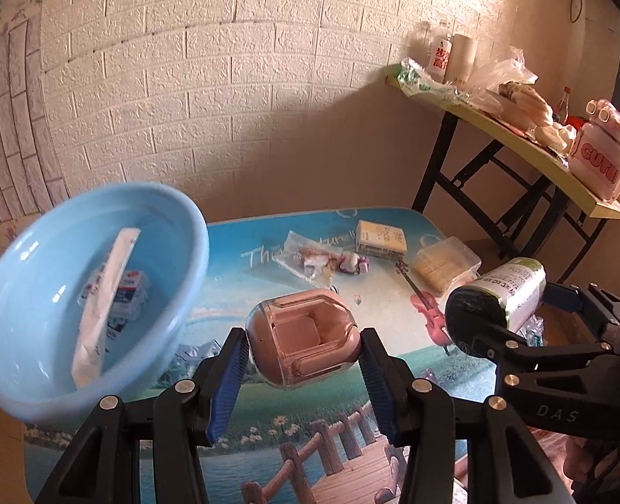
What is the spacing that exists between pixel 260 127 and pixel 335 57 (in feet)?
0.853

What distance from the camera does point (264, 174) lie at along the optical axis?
70.3 cm

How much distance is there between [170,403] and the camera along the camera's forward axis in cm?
6.2

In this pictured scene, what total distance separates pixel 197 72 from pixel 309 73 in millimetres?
261

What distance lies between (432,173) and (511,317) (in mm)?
691

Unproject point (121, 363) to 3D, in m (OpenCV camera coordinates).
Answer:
(-0.097, 0.056, 0.105)

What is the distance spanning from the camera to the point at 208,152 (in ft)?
2.004

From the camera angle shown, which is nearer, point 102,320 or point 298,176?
point 102,320

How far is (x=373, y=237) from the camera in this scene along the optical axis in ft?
1.088

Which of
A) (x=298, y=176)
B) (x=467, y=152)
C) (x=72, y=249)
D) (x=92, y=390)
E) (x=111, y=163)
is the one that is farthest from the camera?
(x=467, y=152)

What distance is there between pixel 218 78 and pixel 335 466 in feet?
2.258

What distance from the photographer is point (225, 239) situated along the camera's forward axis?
33.1 centimetres

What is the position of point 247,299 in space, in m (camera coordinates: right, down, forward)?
(-0.063, 0.048, 0.266)

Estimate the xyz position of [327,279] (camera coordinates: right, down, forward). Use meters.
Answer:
(0.019, 0.030, 0.297)

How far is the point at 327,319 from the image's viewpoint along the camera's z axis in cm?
11.1

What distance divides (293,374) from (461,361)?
0.225m

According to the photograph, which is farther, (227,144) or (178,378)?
(227,144)

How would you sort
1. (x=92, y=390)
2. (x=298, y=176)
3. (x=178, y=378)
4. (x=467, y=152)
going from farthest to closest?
(x=467, y=152) → (x=298, y=176) → (x=178, y=378) → (x=92, y=390)

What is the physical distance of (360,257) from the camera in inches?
12.14

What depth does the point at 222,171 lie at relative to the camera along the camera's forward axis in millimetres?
661

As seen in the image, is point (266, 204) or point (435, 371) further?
point (266, 204)

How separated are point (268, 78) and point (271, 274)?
49.4 centimetres

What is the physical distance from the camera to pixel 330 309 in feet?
0.371
